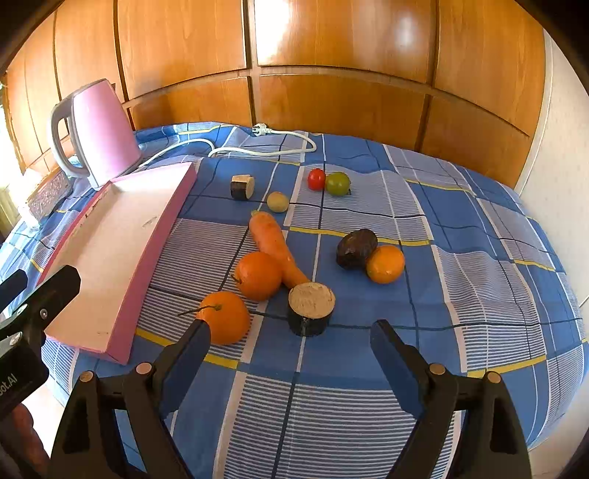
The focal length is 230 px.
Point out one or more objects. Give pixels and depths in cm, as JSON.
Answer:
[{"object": "dark avocado-like fruit", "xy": [356, 248], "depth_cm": 19.1}, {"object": "small yellowish fruit", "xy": [277, 202], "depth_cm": 26.2}, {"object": "carrot", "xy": [274, 244], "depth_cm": 20.3}, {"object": "stem", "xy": [217, 307], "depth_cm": 14.7}, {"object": "green fruit", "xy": [337, 182], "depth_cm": 27.8}, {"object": "red tomato", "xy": [316, 179], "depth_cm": 28.9}]

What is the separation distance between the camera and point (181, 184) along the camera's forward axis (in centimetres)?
27.1

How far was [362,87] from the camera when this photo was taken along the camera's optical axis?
0.360 metres

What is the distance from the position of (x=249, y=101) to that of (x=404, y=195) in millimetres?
390

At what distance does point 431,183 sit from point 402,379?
1.229ft

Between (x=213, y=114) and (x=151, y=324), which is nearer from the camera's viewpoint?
(x=151, y=324)

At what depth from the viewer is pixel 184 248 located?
0.756ft

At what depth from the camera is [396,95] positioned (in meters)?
0.354

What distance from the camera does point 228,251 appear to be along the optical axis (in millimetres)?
228

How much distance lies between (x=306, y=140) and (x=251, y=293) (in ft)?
1.172

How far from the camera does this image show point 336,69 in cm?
34.1

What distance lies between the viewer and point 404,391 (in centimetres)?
6.6

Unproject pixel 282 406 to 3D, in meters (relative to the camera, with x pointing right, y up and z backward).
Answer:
(-0.004, -0.100, -0.128)

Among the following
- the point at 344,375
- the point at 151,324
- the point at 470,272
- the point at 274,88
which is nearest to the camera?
the point at 344,375

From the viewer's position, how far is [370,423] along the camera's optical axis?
0.116 m

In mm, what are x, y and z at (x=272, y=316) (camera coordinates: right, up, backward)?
(-13, -47, -177)

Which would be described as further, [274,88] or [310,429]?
[274,88]

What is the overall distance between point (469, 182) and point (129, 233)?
61.2 cm
